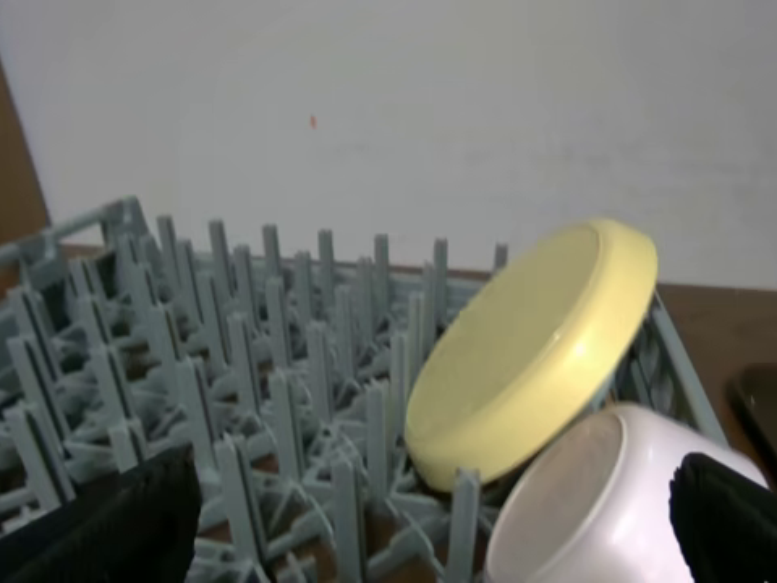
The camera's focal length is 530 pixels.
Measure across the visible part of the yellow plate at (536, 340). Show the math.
True span ≈ 16.1 cm
Edges: (416, 464), (645, 235)
Span in pixels = √((645 - 416)² + (464 - 235)²) = 324 px
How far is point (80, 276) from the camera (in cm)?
44.4
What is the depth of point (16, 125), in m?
0.598
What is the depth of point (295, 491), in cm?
30.6
